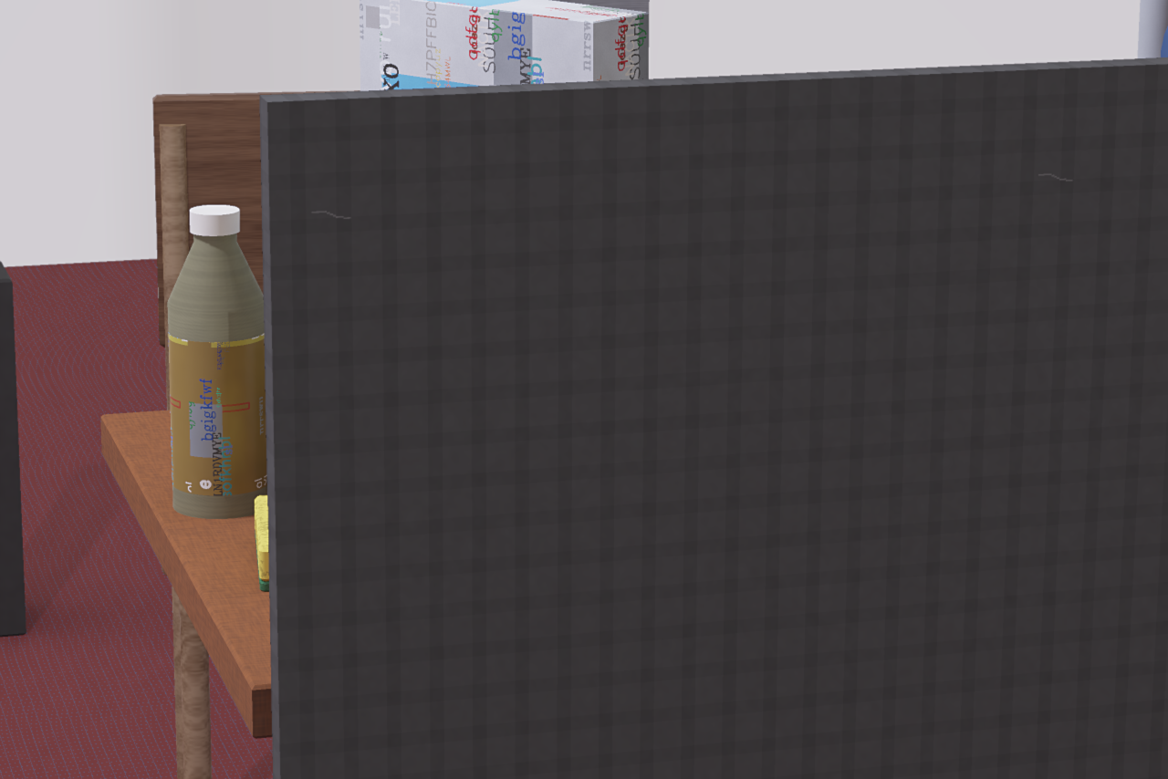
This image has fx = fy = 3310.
The actual distance between the bottle @ [216, 374] and the spot at [150, 703] is close to 2.23 m.
The distance between the lens and the bottle @ [216, 374] is 2.00 m.
Checking the spot at [150, 703] against the spot at [1133, 576], the farther from the camera turns out to be the spot at [150, 703].
Of the two, the spot at [578, 0] and the spot at [249, 388], the one nearest the camera is the spot at [249, 388].
The vector from the spot at [150, 404] to the spot at [578, 0] has a length of 2.06 m.
The distance from the spot at [239, 281] to the spot at [1133, 576] is 0.59 m.
Out of the spot at [150, 404] and the spot at [217, 484], closest to the camera is the spot at [217, 484].
Along the camera's viewing axis, the spot at [239, 281] is 2.00 m out.
